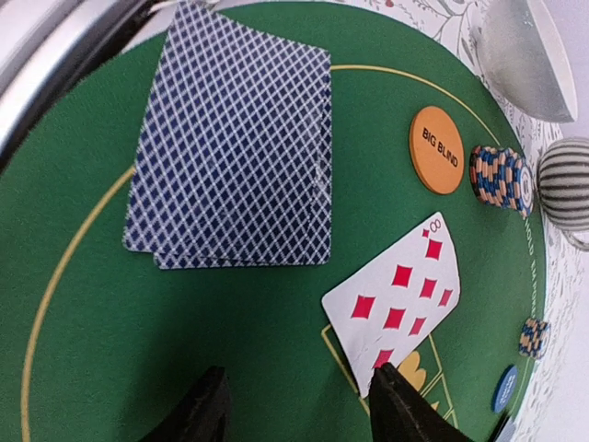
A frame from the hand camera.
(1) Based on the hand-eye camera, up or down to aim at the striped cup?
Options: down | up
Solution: up
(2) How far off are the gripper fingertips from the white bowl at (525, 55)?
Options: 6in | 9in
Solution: 9in
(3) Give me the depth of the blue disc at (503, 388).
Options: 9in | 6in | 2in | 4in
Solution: 9in
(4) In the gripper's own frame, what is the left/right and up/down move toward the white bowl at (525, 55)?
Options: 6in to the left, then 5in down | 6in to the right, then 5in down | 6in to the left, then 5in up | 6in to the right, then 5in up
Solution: 6in to the right, then 5in up
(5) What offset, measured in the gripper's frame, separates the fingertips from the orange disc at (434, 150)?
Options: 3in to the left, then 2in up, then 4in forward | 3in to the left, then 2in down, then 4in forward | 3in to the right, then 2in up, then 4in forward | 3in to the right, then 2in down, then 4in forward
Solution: 3in to the right, then 2in up, then 4in forward
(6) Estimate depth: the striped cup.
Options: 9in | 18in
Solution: 9in
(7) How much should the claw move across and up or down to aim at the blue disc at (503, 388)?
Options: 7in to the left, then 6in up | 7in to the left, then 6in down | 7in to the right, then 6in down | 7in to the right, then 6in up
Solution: 7in to the right, then 6in down
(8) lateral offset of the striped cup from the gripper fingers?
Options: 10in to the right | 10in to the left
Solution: 10in to the right
